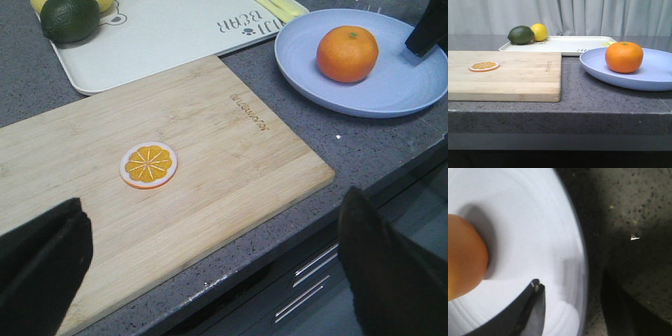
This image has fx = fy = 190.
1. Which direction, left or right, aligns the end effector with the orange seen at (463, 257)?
From what I can see, left.
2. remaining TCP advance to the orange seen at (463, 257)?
Approx. 3.2cm.
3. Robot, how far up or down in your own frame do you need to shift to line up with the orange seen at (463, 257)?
Estimate: 0.8cm up.
